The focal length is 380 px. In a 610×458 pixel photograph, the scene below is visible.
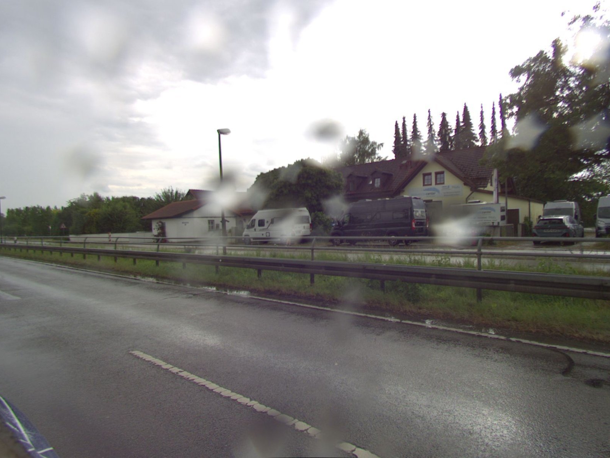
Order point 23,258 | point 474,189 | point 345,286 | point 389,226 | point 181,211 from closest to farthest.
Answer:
point 345,286 → point 389,226 → point 23,258 → point 474,189 → point 181,211

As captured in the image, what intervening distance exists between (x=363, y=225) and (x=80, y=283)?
15.3 metres

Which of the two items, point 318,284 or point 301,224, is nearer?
point 318,284

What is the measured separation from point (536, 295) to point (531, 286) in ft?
4.51

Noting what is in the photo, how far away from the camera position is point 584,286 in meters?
5.40

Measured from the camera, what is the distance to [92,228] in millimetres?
49699

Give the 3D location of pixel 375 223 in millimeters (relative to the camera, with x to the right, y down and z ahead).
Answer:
(4227, -323, 22515)

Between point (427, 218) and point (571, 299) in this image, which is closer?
point (571, 299)

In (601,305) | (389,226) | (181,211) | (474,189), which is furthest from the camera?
(181,211)

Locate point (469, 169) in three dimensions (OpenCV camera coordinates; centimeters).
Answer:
(1453, -511, 3318)

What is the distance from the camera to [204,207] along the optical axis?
42.8 meters

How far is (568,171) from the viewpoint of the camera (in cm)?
1996

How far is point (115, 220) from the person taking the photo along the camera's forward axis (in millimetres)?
46982

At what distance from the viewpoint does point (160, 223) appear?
43932 millimetres

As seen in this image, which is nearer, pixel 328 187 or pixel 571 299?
pixel 571 299

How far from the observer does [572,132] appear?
1532 centimetres

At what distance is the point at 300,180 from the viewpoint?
101 feet

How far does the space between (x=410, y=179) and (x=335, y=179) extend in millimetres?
7245

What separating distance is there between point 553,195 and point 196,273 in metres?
44.4

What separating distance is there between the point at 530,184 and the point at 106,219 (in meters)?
49.9

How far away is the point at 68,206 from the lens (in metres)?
64.3

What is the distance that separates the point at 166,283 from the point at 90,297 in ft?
12.1

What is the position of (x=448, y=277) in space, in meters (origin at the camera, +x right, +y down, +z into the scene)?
(2.57, 0.84, 6.73)
